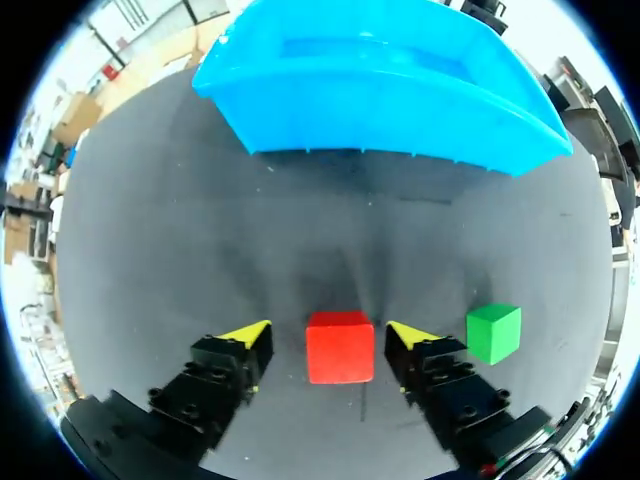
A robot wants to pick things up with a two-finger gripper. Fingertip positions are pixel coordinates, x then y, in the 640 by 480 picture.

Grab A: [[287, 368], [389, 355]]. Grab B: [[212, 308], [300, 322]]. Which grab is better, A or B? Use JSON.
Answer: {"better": "A", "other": "finger_hits_object"}

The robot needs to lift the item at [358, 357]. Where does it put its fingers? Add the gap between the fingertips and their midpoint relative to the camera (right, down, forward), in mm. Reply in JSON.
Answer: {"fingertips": [[288, 341], [384, 337]], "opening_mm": 52, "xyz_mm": [4, 51, 105]}

